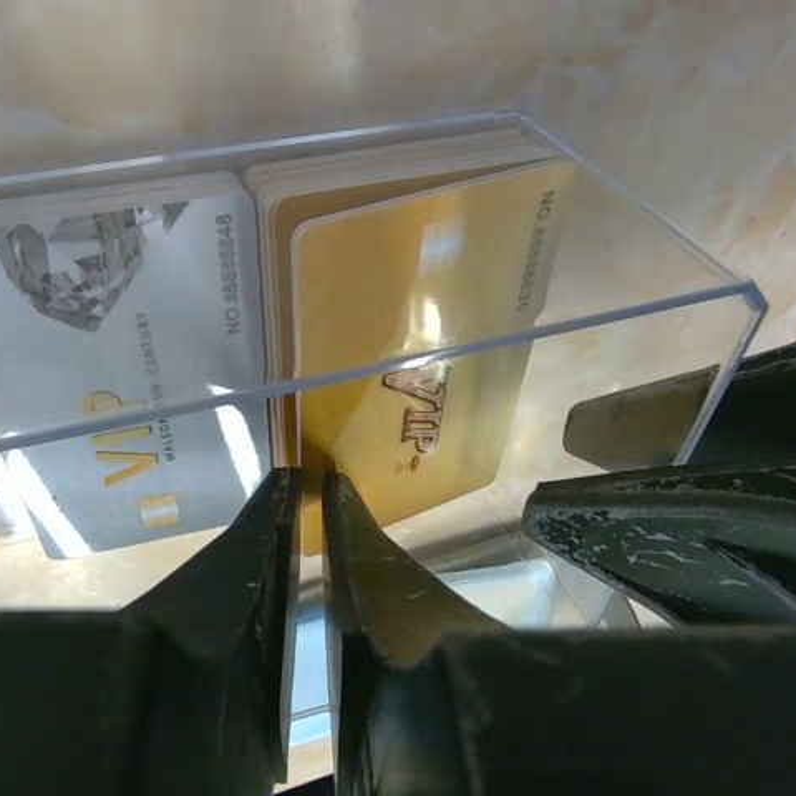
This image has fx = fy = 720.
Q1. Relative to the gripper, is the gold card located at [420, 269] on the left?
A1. no

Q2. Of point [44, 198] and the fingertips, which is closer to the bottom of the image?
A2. the fingertips

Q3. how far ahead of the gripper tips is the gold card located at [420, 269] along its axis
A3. 17 mm

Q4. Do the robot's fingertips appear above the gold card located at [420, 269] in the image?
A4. no

